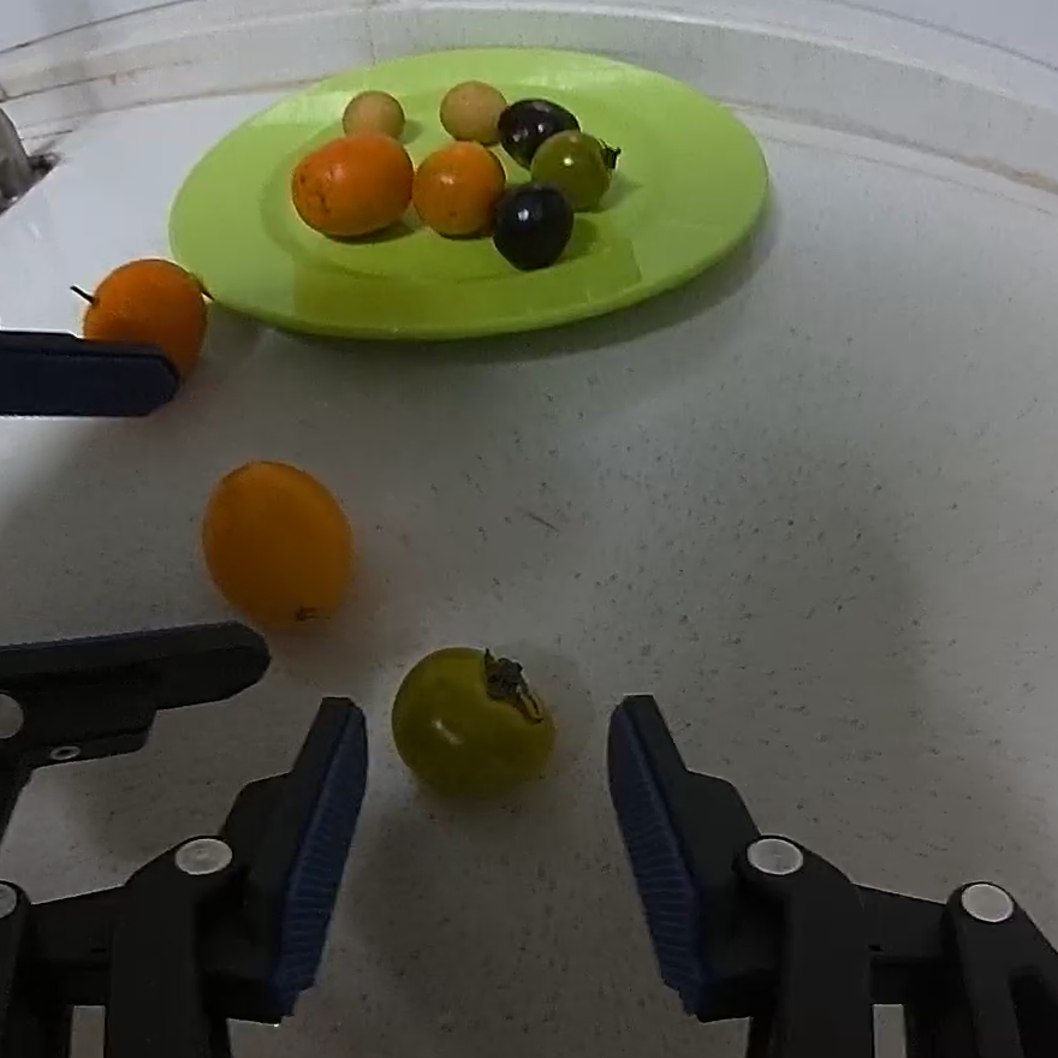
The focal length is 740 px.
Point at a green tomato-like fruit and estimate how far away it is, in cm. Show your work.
Pixel: (474, 719)
Edges: (426, 655), (510, 793)
Span in the image = sqrt((510 - 426)**2 + (793 - 655)**2) = 162 px
Real span ~ 2.9 cm
Depth = focal length * real span / span in the image = 740 * 2.9 / 162 = 13.2 cm
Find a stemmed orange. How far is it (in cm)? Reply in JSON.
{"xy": [143, 310], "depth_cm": 18.7}
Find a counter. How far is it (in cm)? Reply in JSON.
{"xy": [958, 533], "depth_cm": 16.2}
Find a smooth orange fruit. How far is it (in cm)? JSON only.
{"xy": [275, 542], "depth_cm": 14.4}
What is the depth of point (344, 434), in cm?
19.5
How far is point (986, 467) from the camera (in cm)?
17.3
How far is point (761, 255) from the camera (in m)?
0.230
